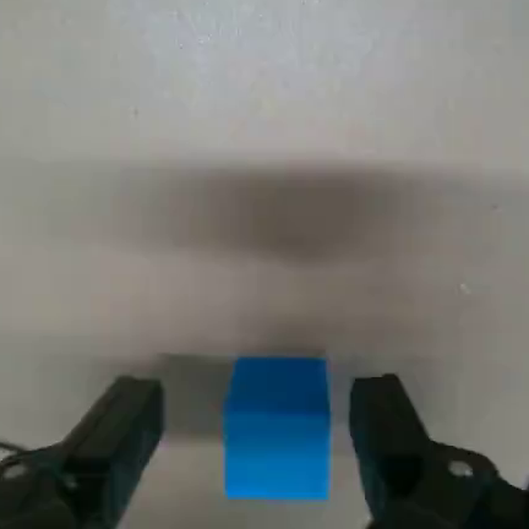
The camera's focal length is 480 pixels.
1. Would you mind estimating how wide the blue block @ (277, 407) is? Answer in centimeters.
My estimate is 3.3 cm.
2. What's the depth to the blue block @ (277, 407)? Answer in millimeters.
Roughly 152 mm.
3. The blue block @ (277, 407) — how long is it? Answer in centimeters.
4.8 cm, roughly.
